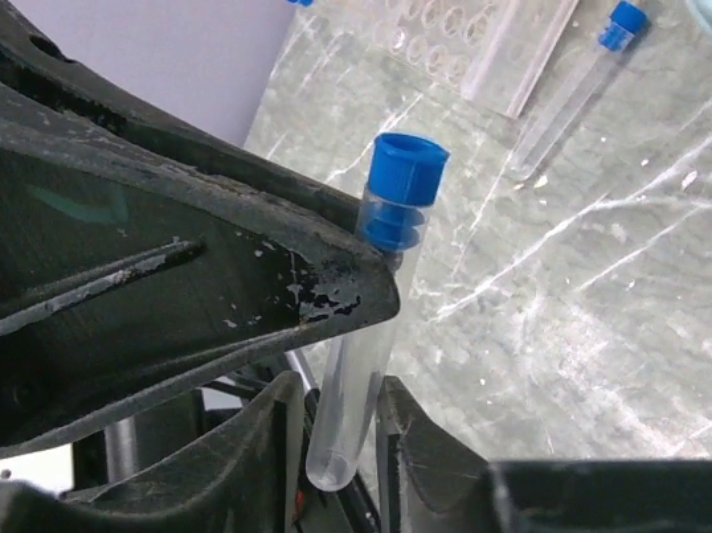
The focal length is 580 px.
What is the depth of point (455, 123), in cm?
31.8
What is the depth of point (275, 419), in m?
0.106
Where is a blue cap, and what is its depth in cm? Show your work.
Position in the image: (406, 164)
Opposite edges: (372, 161), (440, 178)
Size in the image = √((440 - 372)² + (178 - 161)²) = 70 px
True size ≈ 1.2 cm
Distance = focal length · true size / size in the image = 580 · 1.2 / 70 = 9.9 cm
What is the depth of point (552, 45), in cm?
26.8
